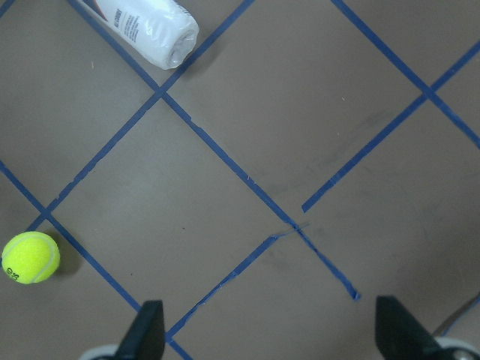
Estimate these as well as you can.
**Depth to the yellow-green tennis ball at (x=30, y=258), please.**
44.2 centimeters

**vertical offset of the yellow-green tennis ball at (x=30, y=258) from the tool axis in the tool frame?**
Down by 7.0 centimeters

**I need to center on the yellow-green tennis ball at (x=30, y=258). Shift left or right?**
Left

